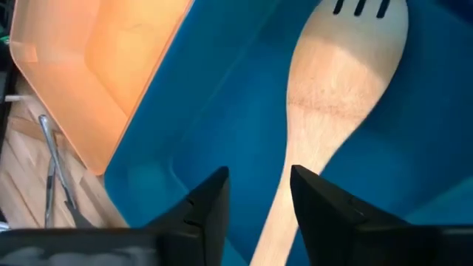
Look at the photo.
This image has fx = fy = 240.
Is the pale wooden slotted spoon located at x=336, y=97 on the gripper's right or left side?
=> Right.
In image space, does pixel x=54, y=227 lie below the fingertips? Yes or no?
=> Yes.
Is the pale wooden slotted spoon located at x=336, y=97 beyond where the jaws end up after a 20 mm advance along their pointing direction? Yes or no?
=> Yes.
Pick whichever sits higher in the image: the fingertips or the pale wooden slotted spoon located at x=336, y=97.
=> The pale wooden slotted spoon located at x=336, y=97.
